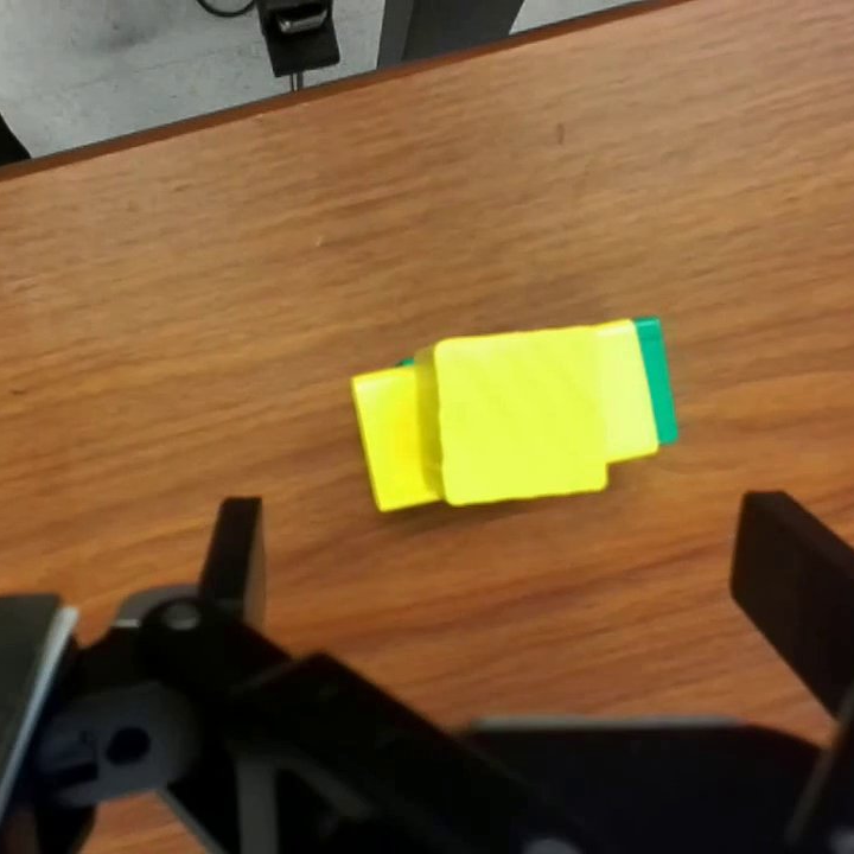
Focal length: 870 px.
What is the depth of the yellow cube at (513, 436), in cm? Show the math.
Actual size ≈ 3.5 cm
Edge pixels: (504, 333), (519, 497)
Size in the image = sqrt((519 - 504)^2 + (497 - 333)^2) = 165 px
Distance from the camera = focal length * actual size / size in the image = 870 * 3.5 / 165 = 18.5 cm
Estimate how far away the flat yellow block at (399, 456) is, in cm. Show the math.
Actual size ≈ 3.4 cm
Edge pixels: (383, 369), (409, 506)
Size in the image = sqrt((409 - 383)^2 + (506 - 369)^2) = 139 px
Distance from the camera = focal length * actual size / size in the image = 870 * 3.4 / 139 = 21.3 cm
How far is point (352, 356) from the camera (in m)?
0.236
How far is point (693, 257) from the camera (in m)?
0.237
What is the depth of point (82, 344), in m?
0.235
